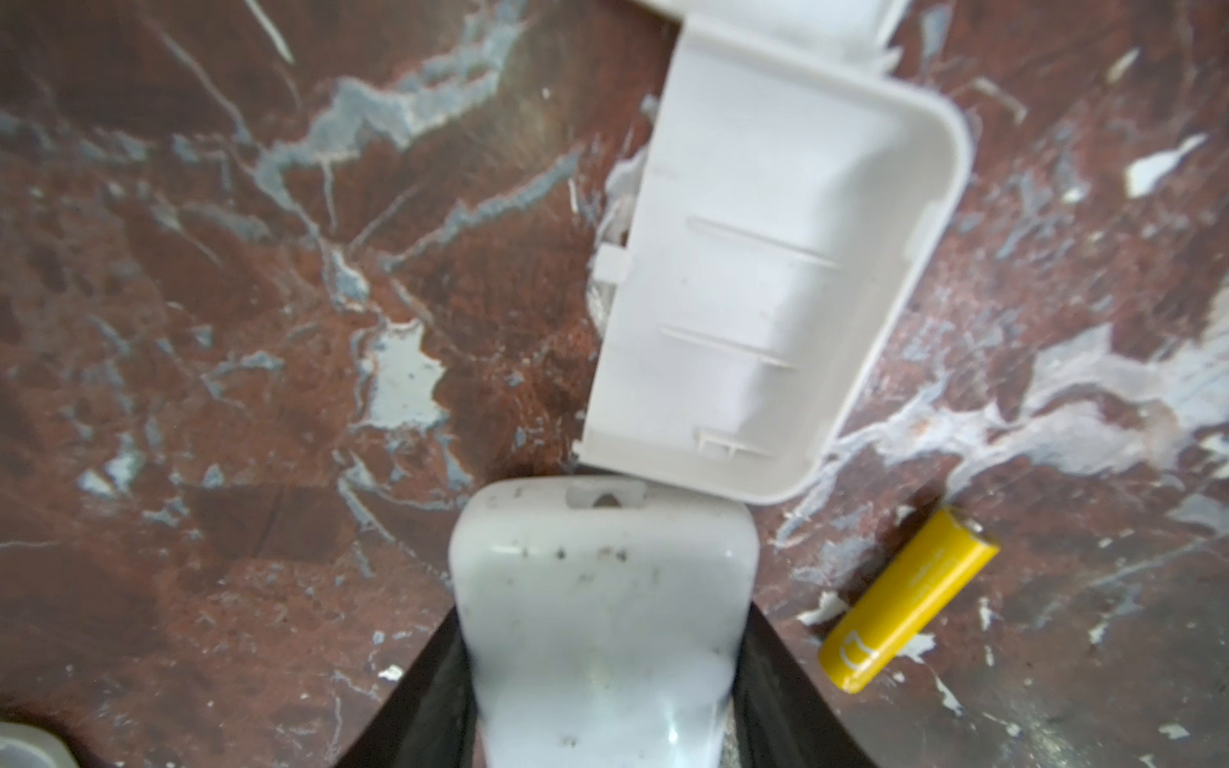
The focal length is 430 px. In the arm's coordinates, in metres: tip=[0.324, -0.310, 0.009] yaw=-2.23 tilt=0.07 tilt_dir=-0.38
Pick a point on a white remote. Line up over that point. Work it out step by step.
White remote: at (599, 632)
Where the gripper would land: (609, 631)
Gap right in the image ≈ -0.001 m
Gap up in the image ≈ 0.017 m
Image right, in the arm's axes = (cos(yaw), sin(yaw)) = (cos(-2.23), sin(-2.23)) = (-0.612, -0.790)
Image up, in the arm's axes = (-sin(yaw), cos(yaw)) = (0.790, -0.612)
Move = gap right × image right + gap up × image up = -0.001 × (-0.612, -0.790) + 0.017 × (0.790, -0.612) = (0.014, -0.010) m
Target = tip + move = (0.324, -0.310) + (0.014, -0.010) = (0.338, -0.320) m
Length of the move = √(0.014² + (-0.010)²) = 0.017 m
Lined up already (within 0.02 m)? 0.017 < 0.02, so yes
